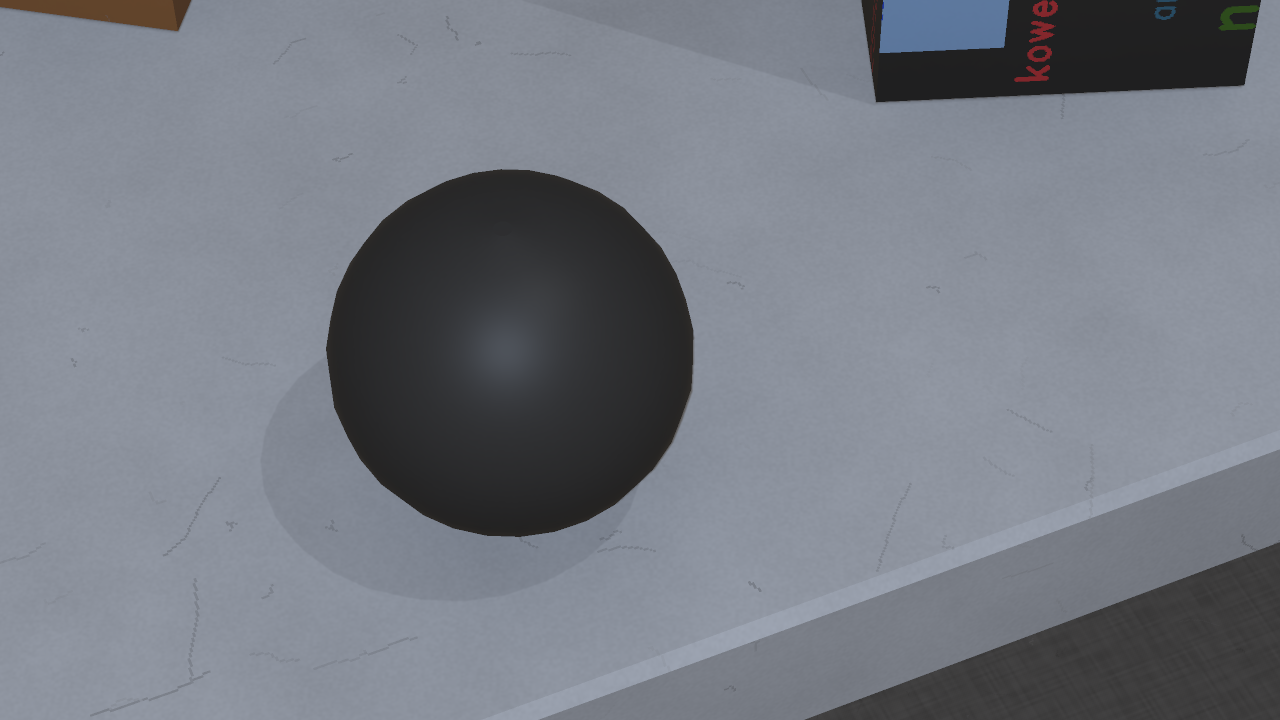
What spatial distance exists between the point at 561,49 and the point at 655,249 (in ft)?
0.310

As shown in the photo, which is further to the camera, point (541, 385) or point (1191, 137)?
point (1191, 137)

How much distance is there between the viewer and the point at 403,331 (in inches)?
16.61

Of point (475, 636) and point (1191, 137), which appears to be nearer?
point (475, 636)

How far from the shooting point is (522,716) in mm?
437

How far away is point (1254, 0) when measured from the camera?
1.638ft

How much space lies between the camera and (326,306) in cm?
48.6

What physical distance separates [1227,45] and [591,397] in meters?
0.146

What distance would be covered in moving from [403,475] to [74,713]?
0.192 ft

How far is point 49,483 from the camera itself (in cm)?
46.4

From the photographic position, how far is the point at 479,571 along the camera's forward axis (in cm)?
45.2

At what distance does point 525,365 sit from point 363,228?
86 millimetres

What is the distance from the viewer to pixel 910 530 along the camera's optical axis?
45.6cm

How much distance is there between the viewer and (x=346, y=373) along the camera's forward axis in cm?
43.1

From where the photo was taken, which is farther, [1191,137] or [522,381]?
[1191,137]

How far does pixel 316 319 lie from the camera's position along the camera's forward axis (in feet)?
1.588

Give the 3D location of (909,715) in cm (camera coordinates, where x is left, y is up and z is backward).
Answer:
(-13.5, -17.8, -154.1)

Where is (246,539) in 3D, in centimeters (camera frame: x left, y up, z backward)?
(5.8, -2.7, -45.6)

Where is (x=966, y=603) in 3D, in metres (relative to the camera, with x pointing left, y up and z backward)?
(-0.049, -0.037, -0.463)

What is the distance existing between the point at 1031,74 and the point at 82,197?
0.516 ft

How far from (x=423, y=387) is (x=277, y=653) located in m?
0.050
